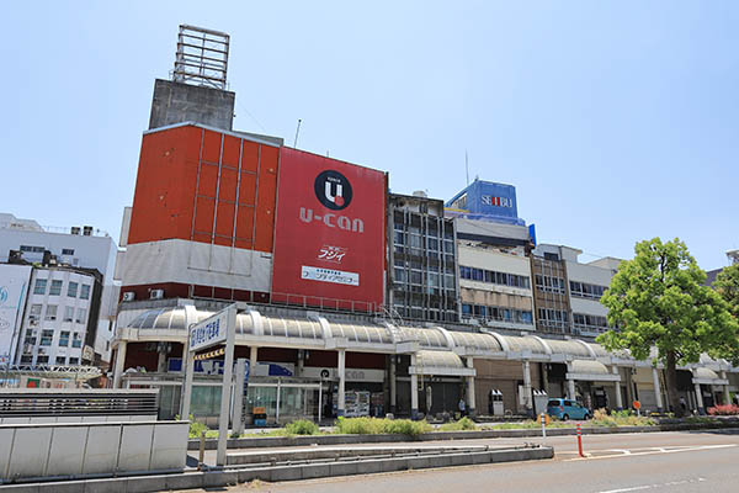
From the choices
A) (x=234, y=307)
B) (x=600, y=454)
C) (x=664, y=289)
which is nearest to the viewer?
(x=234, y=307)

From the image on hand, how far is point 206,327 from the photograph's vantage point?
1453 cm

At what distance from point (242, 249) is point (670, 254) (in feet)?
104

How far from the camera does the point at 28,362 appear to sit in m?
64.8

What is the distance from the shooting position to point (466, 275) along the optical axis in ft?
175

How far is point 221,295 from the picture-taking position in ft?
131

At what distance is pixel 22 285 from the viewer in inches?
2625

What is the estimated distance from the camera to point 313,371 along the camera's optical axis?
39812 millimetres

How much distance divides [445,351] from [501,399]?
7.92 meters

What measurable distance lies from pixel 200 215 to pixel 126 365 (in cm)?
1255

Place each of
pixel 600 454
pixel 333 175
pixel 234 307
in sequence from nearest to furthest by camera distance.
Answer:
pixel 234 307 < pixel 600 454 < pixel 333 175

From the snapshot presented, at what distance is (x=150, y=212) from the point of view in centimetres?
4097

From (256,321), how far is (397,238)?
804 inches

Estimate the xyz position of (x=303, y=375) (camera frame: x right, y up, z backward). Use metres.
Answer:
(-5.10, -9.97, -39.06)

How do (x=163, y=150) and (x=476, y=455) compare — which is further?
(x=163, y=150)

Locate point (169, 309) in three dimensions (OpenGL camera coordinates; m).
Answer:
(-13.67, -4.33, -34.44)

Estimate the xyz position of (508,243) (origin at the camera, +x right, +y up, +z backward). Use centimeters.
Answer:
(1806, 40, -6575)

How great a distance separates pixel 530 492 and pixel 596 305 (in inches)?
2283

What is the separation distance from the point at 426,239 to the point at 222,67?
2809 cm

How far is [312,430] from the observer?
69.2ft

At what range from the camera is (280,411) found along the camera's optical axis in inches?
1173

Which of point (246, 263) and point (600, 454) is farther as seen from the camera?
point (246, 263)

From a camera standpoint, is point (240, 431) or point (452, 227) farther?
point (452, 227)
